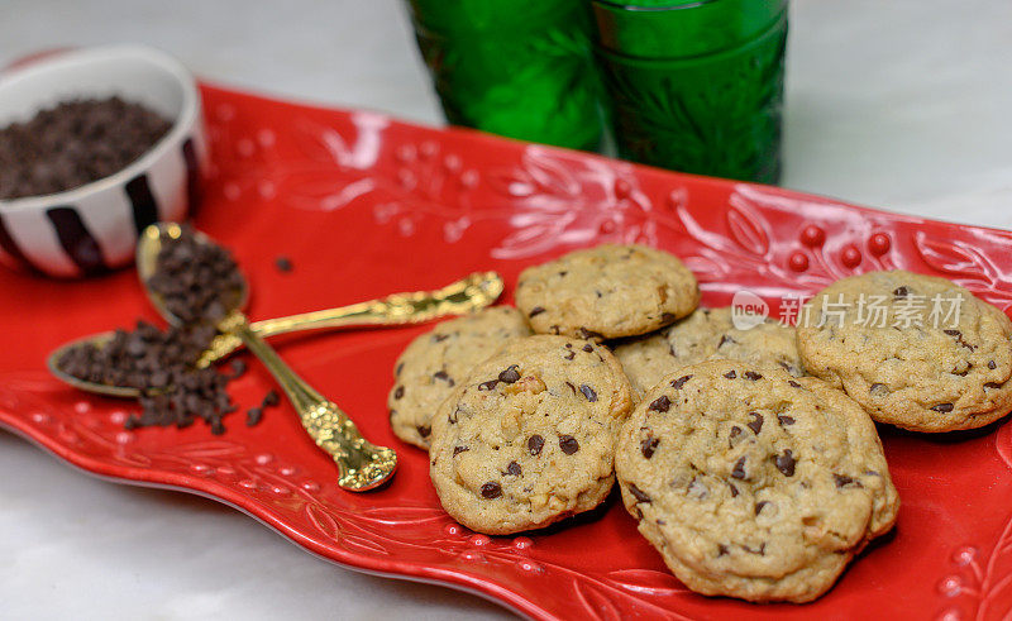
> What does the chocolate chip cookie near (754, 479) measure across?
About 6.9 cm
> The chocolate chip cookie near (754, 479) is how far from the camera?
About 34.1 cm
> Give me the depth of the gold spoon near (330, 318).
About 44.4 cm
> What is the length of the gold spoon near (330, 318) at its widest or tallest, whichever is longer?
About 14.3 cm
